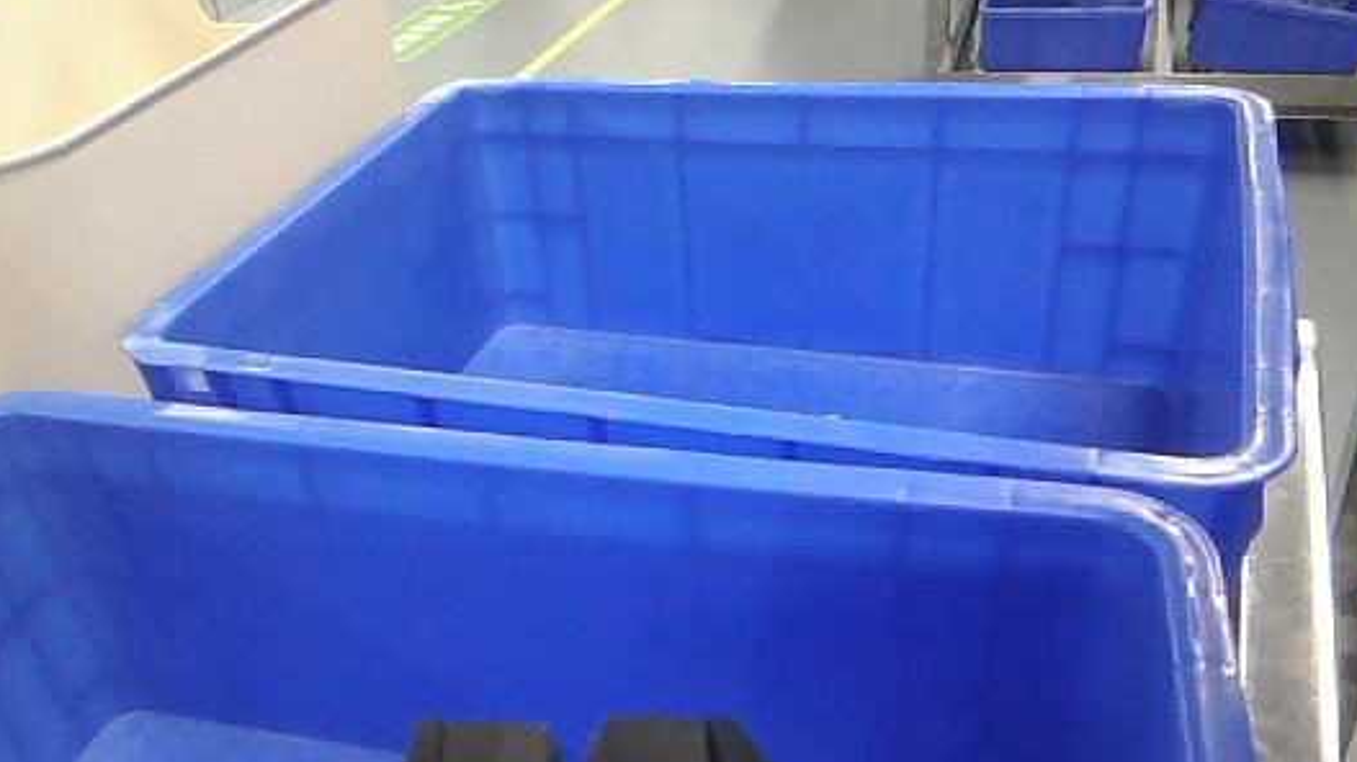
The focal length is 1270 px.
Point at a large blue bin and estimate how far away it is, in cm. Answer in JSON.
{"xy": [1033, 281], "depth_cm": 64.8}
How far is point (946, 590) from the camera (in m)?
0.372
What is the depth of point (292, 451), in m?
0.426
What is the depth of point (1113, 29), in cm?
256.7
